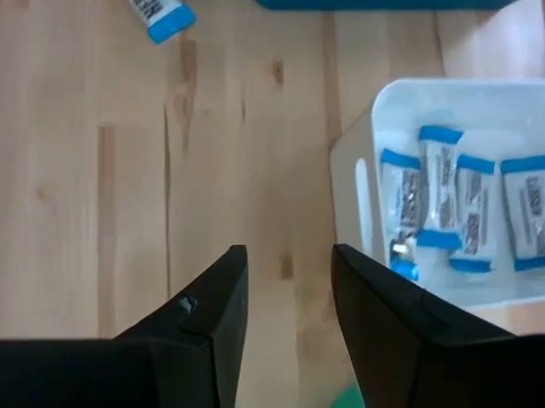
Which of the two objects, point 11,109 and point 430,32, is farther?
point 430,32

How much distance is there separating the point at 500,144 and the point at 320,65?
161 mm

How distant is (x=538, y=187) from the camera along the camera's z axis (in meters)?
0.293

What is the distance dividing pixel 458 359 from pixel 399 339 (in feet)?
0.055

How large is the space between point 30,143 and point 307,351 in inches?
9.19

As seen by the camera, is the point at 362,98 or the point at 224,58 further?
the point at 362,98

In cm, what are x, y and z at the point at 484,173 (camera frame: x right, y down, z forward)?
(16.6, -2.4, 29.1)

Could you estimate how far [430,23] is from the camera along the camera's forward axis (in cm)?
31.1

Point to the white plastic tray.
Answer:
(358,170)

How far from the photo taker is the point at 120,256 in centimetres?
24.0

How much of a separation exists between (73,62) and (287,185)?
0.170 meters

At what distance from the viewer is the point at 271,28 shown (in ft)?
0.917

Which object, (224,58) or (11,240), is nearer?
(11,240)

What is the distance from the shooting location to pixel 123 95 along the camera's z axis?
251 millimetres

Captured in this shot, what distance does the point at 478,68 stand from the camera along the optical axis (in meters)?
0.317

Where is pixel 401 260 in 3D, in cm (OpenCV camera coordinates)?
(9.2, 4.0, 26.6)

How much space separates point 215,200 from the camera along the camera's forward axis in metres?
0.257

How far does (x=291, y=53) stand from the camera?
0.281 m
